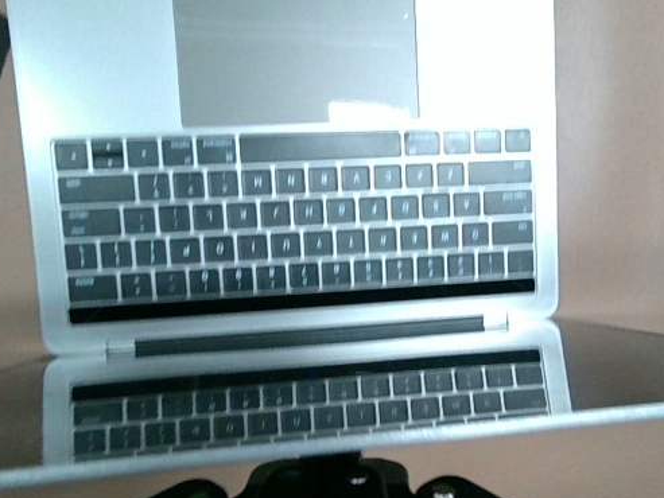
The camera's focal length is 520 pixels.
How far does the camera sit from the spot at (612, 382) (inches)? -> That's 10.9 in.
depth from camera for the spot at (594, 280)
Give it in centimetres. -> 32.2 cm or so.
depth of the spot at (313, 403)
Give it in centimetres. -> Looks like 28.2 cm.
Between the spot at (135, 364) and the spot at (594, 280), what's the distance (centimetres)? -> Just about 28.3 cm.
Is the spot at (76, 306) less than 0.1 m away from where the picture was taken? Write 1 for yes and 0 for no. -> 0
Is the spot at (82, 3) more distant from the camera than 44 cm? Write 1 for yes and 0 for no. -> 0
